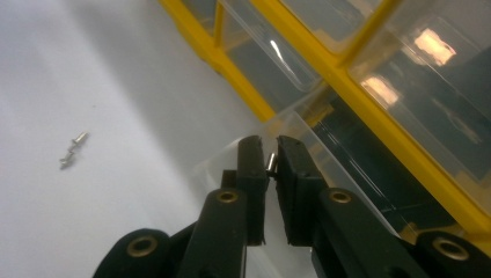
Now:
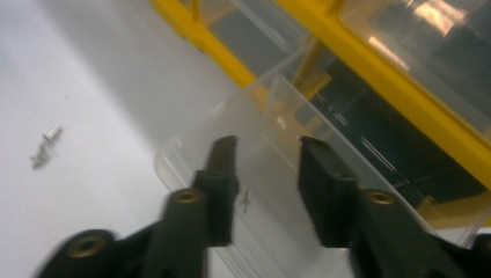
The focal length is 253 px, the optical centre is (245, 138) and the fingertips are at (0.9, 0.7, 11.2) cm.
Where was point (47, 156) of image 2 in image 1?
[74, 159]
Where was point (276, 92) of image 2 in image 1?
[289, 124]
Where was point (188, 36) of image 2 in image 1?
[208, 59]
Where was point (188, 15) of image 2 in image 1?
[210, 41]
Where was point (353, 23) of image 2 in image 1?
[358, 76]
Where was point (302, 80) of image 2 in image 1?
[310, 111]
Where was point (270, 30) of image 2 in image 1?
[287, 69]
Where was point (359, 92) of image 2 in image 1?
[356, 124]
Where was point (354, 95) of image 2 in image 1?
[352, 126]
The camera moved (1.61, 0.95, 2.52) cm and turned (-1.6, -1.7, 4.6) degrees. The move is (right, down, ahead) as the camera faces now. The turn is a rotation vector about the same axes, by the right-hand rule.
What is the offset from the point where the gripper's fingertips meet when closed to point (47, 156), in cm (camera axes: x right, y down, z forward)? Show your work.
In image 1: (74, 159)
Lens distortion: small
Corrected for the turn = (74, 159) rotated by (1.6, 1.7, -4.6) degrees = (87, 165)
Shift in x = 87 - 47 = 40 px
Pixels from centre = 87 - 245 = -158 px
Depth = (focal length * move right - pixels from centre * move ahead) / shift = (253 * 1.61 - (-158) * 2.52) / 40 = (407.33 - (-398.16)) / 40 = 805.49 / 40 = 20.1 cm
Right of the camera: about -15.9 cm
Down from the camera: about 1.4 cm
Offset = (right, down, depth) - fingertips = (-15.9, 1.4, 20.1) - (0.9, 0.7, 11.2) = (-16.8, 0.7, 8.9) cm
Between the fingers? no
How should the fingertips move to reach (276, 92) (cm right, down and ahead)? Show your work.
In image 1: (289, 124)
Lens distortion: small
Corrected for the turn = (289, 124) rotated by (1.6, 1.7, -4.6) degrees = (295, 113)
Shift in y = 113 - 92 = 21 px
Pixels from centre = 113 - 138 = -25 px
Depth = (focal length * move down - pixels from centre * move ahead) / shift = (253 * 0.95 - (-25) * 2.52) / 21 = (240.35 - (-63)) / 21 = 303.35 / 21 = 14.4 cm
Right of the camera = (x - centre x) * depth / focal length = (276 - 245) * 14.4 / 253 = 1.8 cm
Down from the camera = (y - centre y) * depth / focal length = (92 - 138) * 14.4 / 253 = -2.6 cm
Offset = (right, down, depth) - fingertips = (1.8, -2.6, 14.4) - (0.9, 0.7, 11.2) = (0.9, -3.3, 3.2) cm
Between the fingers? no
